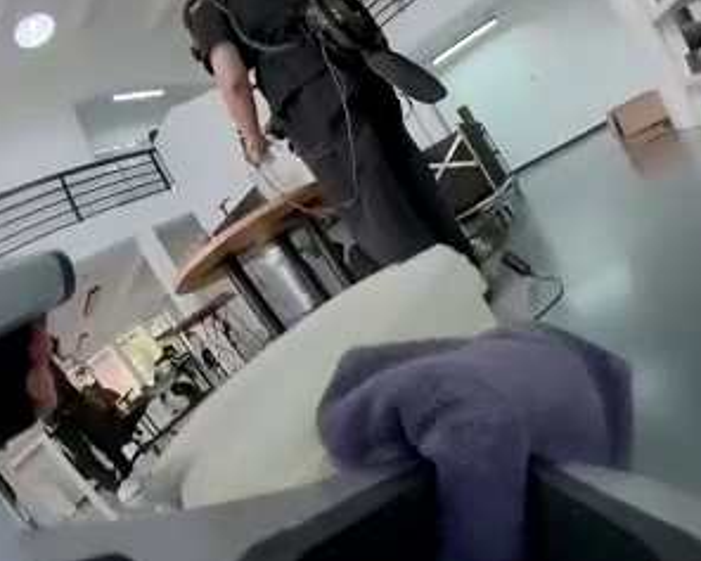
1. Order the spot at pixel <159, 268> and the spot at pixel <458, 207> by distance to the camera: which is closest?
Should be the spot at pixel <458, 207>.
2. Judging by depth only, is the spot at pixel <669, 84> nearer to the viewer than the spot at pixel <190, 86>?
yep
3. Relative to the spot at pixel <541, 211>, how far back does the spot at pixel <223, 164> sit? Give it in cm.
Close to 286 cm.
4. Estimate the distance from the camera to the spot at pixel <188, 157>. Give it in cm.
Maybe 514 cm.
